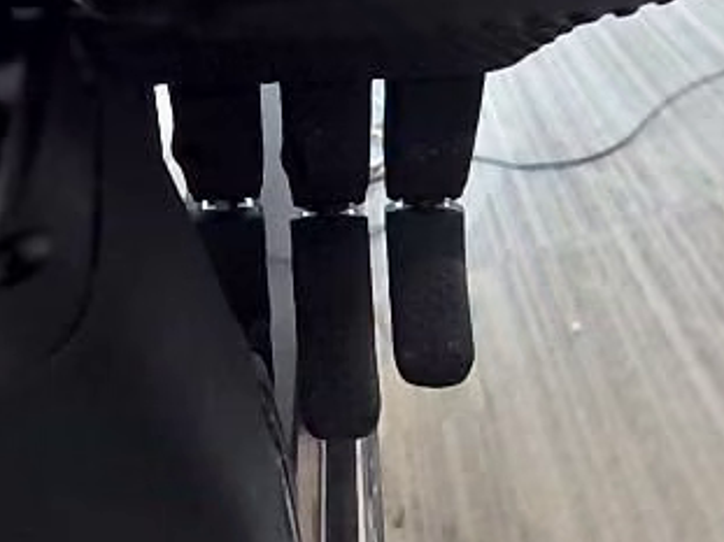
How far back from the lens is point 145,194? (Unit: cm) around 6.0 cm
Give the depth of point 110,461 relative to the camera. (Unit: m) around 0.065 m
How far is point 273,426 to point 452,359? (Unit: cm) around 4.8 cm
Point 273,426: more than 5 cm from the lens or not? yes
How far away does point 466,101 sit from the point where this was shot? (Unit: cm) around 11.8 cm
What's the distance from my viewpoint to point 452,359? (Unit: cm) around 13.4 cm
